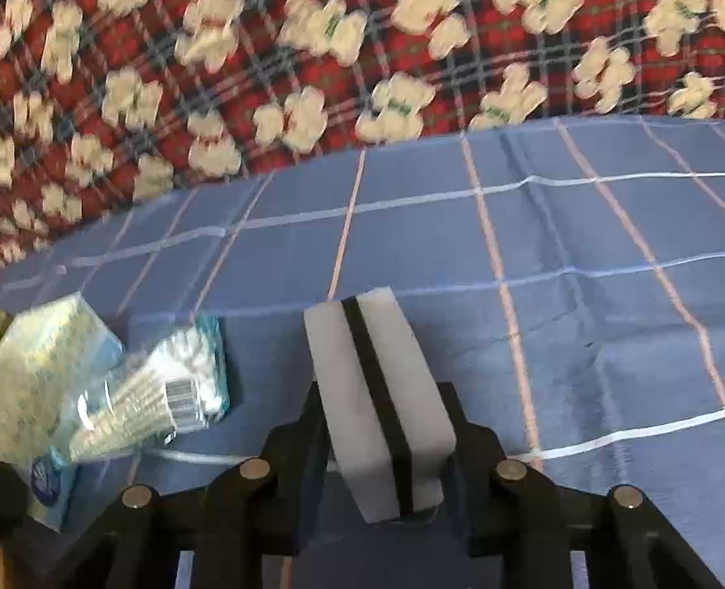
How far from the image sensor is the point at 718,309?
13.5 cm

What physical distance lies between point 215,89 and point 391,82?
16.2cm

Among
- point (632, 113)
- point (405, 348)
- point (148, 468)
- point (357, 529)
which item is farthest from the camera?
point (632, 113)

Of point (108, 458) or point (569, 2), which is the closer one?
point (108, 458)

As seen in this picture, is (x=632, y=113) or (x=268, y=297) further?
(x=632, y=113)

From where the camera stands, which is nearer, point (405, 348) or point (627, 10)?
point (405, 348)

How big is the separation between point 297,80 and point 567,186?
24.3cm

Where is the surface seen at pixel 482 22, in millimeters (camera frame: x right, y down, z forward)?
(98, -227, 263)

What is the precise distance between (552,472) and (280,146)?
0.35 metres

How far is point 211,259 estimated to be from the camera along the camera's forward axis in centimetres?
27.8

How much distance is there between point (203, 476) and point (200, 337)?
6.8 centimetres

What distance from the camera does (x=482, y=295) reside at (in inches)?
7.36

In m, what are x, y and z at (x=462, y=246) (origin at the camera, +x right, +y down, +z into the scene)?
(0.056, -0.027, 0.217)

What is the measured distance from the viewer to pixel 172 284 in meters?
0.27

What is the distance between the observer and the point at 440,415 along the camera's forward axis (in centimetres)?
8.3

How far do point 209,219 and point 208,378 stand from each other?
204 mm

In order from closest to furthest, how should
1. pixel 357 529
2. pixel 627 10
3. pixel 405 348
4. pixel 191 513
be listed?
pixel 191 513 → pixel 405 348 → pixel 357 529 → pixel 627 10

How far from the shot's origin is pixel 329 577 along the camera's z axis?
0.365ft

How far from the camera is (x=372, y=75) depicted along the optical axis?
0.31m

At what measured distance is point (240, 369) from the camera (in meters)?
0.19

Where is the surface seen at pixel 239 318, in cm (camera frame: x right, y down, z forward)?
(-7.1, 1.4, 22.2)

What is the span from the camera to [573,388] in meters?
0.14

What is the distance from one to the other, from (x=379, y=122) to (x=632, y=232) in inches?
9.52
